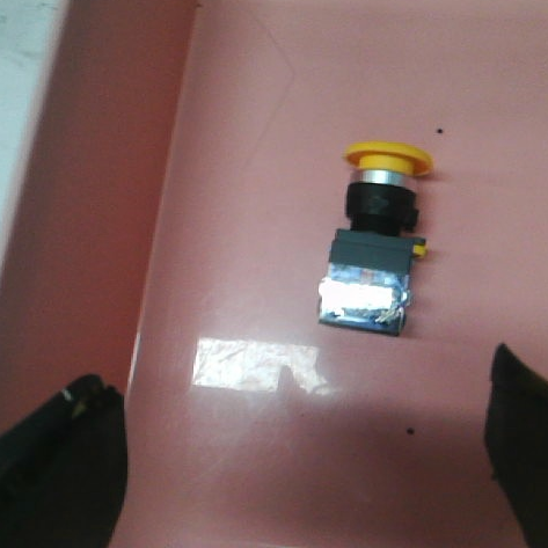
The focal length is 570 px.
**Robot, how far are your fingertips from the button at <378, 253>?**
126 millimeters

